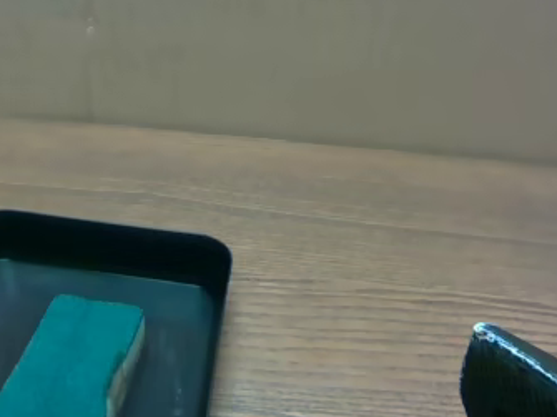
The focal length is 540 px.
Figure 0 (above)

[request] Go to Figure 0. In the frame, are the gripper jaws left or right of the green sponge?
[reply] Right
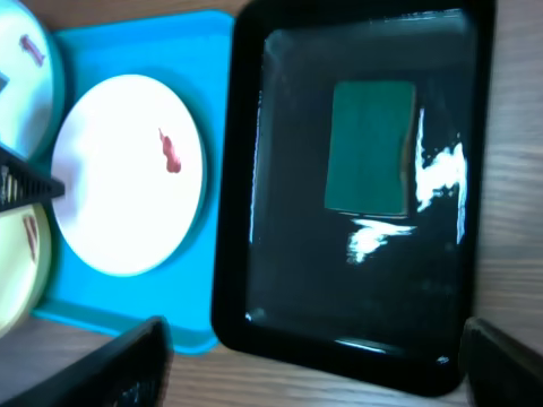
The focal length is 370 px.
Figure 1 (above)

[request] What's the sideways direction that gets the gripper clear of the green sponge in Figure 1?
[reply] Left
